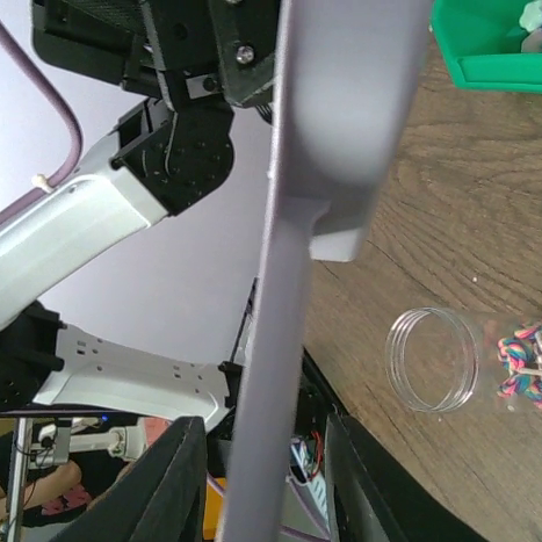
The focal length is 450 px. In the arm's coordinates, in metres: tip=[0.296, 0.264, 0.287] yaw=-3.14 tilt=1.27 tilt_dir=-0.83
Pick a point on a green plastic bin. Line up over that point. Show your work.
Green plastic bin: at (481, 36)
Going straight down, the gripper lands: right of the image
Error right in the image ≈ -0.085 m
Error up in the image ≈ 0.306 m
Image right, in the arm's axes = (cos(yaw), sin(yaw)) = (cos(-3.14), sin(-3.14)) = (-1.000, -0.002)
Image up, in the arm's axes = (-sin(yaw), cos(yaw)) = (0.002, -1.000)
Move = error right × image right + error up × image up = -0.085 × (-1.000, -0.002) + 0.306 × (0.002, -1.000) = (0.086, -0.306) m
Goal = tip + move = (0.296, 0.264) + (0.086, -0.306) = (0.382, -0.042) m
Length of the move = √(0.086² + (-0.306)²) = 0.318 m
Already lined up (within 0.02 m)? 0.318 ≥ 0.02, so no
